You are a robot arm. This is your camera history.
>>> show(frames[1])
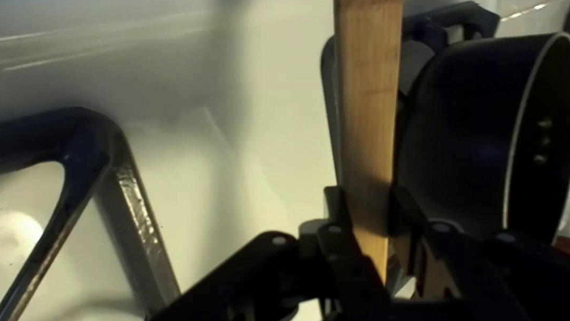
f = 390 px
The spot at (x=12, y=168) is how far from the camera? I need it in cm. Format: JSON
{"result_cm": 15.9}
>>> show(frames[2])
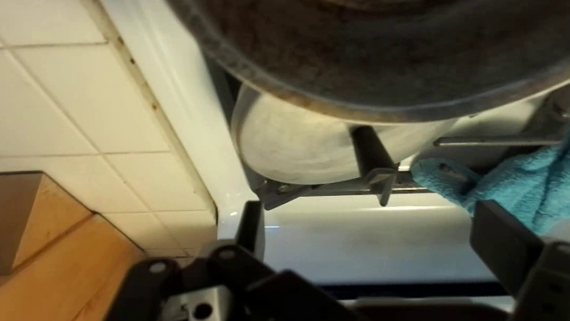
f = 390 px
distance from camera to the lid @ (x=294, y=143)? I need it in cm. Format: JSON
{"result_cm": 23.9}
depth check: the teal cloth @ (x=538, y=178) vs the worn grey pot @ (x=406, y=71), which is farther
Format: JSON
{"result": "teal cloth"}
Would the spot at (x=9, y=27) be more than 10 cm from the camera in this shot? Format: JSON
{"result": true}
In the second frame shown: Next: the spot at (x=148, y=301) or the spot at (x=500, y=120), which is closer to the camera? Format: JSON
{"result": "spot at (x=148, y=301)"}
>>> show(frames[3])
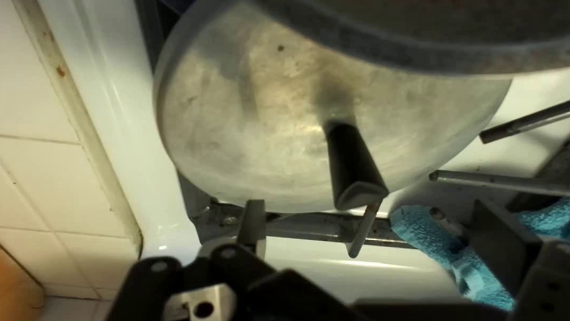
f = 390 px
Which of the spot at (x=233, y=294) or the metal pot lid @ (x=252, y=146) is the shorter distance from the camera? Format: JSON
{"result": "spot at (x=233, y=294)"}
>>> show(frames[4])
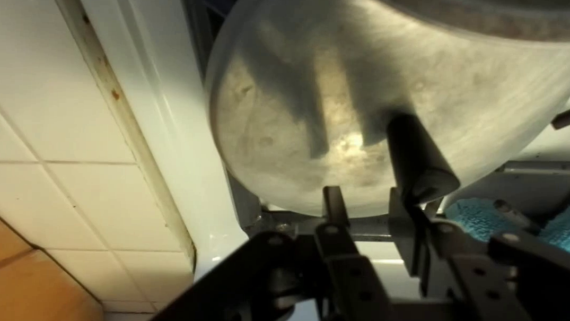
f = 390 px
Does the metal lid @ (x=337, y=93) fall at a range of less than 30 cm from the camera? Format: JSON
{"result": true}
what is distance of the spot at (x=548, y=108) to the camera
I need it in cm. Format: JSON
{"result_cm": 16.2}
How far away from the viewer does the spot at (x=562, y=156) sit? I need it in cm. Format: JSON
{"result_cm": 24.6}
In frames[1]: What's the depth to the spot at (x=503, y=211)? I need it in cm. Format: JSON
{"result_cm": 23.0}
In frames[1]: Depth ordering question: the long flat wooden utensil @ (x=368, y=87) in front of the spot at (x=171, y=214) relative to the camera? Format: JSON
{"result": true}
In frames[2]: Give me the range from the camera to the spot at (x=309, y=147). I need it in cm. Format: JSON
{"result_cm": 24.4}
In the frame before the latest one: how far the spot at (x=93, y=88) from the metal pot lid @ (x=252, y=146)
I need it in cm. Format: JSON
{"result_cm": 10.6}
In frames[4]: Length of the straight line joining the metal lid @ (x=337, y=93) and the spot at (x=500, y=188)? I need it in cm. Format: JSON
{"result_cm": 18.9}
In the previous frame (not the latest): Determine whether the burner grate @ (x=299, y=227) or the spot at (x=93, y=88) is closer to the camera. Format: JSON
{"result": "spot at (x=93, y=88)"}
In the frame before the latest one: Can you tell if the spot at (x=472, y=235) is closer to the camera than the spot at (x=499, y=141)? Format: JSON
{"result": true}
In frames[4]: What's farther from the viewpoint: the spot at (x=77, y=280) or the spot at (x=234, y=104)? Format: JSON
{"result": "spot at (x=77, y=280)"}
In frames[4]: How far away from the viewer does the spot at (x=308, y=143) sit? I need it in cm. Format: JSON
{"result_cm": 15.9}
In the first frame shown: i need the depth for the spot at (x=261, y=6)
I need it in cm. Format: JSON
{"result_cm": 23.5}
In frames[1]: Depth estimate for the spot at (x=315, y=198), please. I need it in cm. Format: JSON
{"result_cm": 29.2}
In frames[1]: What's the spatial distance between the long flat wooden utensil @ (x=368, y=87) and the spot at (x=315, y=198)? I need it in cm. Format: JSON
{"result_cm": 16.5}
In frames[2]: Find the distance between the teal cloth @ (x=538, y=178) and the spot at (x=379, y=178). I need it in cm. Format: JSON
{"result_cm": 18.3}
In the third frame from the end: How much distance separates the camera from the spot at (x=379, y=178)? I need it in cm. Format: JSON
{"result_cm": 21.7}
